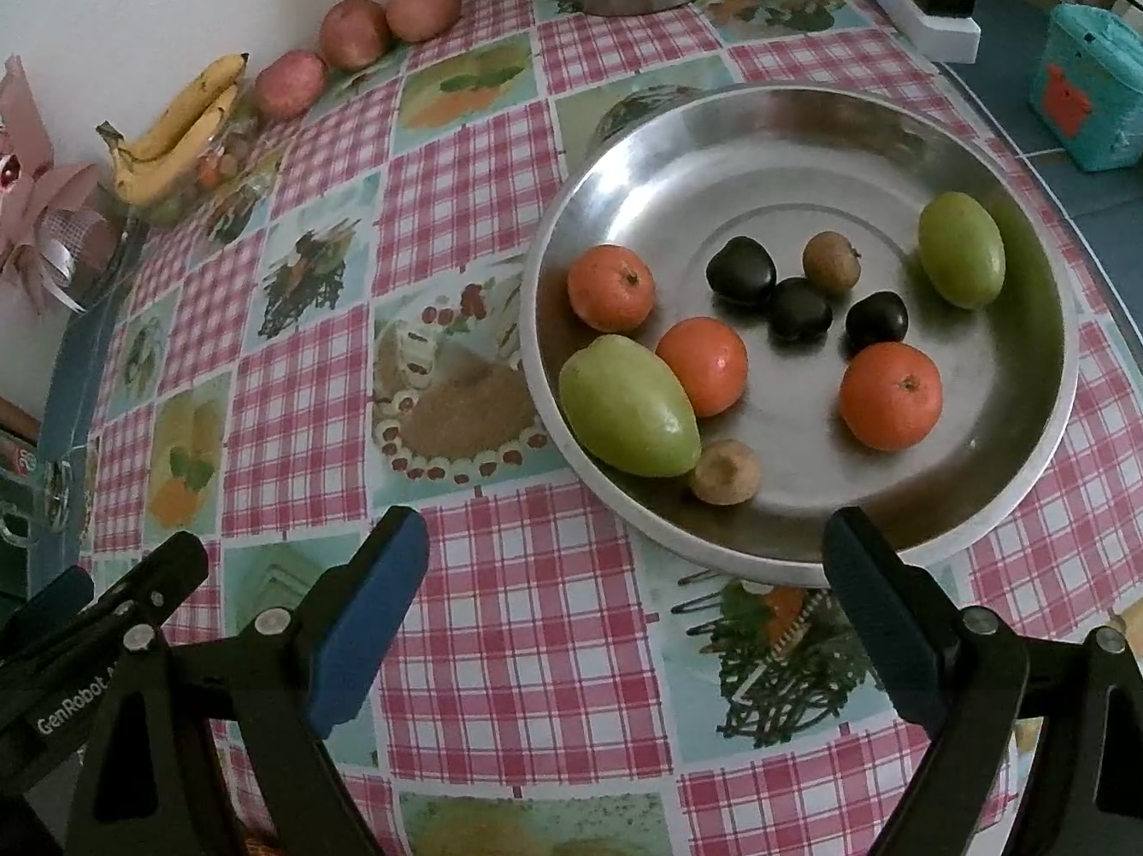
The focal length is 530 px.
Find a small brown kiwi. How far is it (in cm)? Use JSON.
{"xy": [726, 477], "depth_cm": 17.3}
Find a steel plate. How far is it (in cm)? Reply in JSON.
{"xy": [778, 165], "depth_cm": 24.5}
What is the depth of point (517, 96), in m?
0.320
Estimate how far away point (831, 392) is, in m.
0.196
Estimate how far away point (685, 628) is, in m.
0.171
